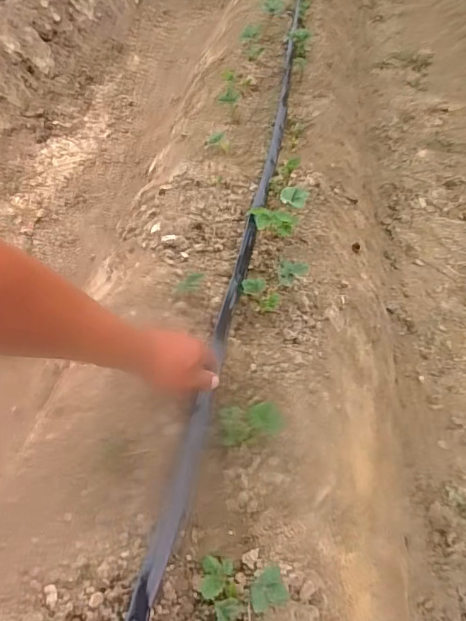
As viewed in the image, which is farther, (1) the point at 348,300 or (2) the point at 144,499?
(1) the point at 348,300

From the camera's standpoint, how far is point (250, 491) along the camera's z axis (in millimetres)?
616

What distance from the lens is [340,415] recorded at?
768 mm

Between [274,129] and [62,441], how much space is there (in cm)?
93.3

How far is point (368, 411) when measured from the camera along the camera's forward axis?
0.855 m

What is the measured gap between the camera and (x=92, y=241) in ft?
4.171

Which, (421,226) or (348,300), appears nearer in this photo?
(348,300)

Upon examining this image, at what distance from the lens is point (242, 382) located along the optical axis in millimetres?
719

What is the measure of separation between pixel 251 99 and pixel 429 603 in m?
1.203

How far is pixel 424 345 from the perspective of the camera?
1.190 meters

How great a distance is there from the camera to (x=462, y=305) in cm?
129.6

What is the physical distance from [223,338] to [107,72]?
1.968 metres

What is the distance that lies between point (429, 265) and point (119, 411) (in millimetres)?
1093

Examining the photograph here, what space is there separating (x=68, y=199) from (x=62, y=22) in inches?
50.74

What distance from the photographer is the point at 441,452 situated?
1.012 metres

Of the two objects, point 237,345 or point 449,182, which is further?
point 449,182

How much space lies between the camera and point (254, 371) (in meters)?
0.730

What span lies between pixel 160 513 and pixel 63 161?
1.446m

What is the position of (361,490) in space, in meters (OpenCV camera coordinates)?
(0.187, 0.261, 0.733)

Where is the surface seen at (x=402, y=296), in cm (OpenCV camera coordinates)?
(43.9, -4.1, 127.2)

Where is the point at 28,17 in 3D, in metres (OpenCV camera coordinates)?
(-0.907, -1.303, 1.948)

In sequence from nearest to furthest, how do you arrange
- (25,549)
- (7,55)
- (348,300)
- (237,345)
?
1. (25,549)
2. (237,345)
3. (348,300)
4. (7,55)

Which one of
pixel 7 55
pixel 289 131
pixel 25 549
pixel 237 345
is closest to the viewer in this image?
pixel 25 549
